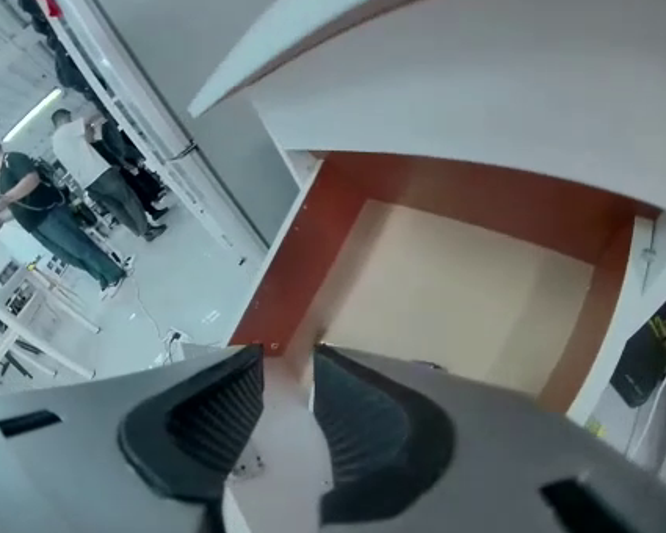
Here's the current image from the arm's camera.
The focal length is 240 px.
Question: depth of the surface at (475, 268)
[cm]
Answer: 23.0

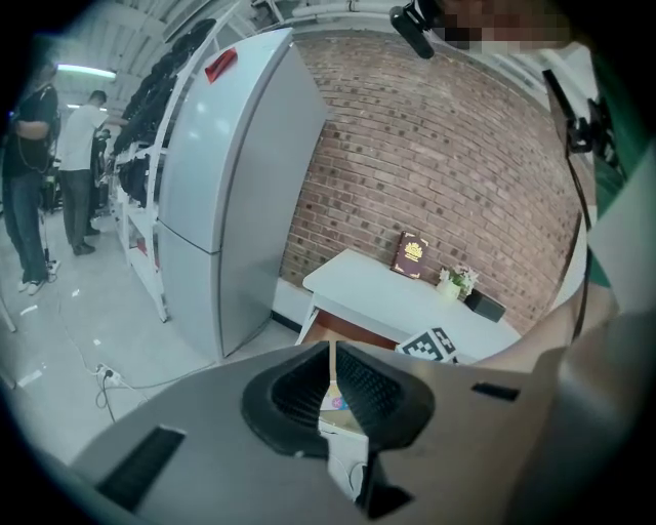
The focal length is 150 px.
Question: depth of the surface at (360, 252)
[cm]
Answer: 92.2

